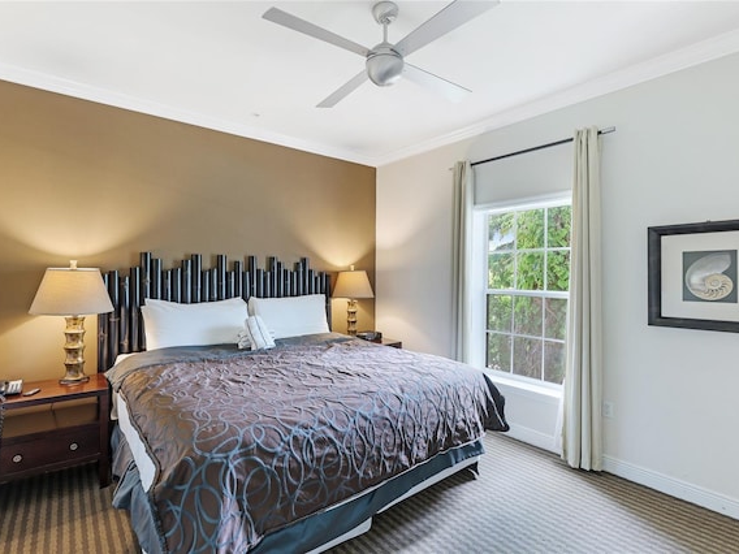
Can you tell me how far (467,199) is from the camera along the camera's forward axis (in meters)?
3.76

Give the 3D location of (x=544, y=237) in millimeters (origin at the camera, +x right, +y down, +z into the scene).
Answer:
(1501, -341, 3433)

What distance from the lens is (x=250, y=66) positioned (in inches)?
107

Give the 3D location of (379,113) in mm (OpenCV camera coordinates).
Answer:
(86, -1430, 3500)

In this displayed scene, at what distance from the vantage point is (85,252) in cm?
305

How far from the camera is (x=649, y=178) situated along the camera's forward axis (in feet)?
8.87

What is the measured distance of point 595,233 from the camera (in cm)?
289

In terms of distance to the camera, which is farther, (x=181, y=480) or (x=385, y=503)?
(x=385, y=503)

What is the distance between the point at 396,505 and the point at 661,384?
191 cm

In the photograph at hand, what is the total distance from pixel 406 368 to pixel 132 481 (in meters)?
1.59

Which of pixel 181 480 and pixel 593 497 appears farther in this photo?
pixel 593 497

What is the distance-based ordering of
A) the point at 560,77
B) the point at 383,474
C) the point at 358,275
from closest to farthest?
the point at 383,474 < the point at 560,77 < the point at 358,275

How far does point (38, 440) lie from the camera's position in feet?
7.91

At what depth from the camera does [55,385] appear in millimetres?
2663

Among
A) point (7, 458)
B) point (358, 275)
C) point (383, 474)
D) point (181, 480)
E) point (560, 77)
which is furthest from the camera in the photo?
point (358, 275)

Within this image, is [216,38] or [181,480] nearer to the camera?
[181,480]

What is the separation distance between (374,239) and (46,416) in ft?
11.3

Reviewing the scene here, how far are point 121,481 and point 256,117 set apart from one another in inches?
116

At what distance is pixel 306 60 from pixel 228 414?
2.23m

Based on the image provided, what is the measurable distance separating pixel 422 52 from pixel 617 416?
2825 millimetres

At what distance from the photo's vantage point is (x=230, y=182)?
12.4ft

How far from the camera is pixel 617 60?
264 centimetres

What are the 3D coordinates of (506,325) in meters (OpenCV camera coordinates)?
(1.27, 0.45, 3.71)
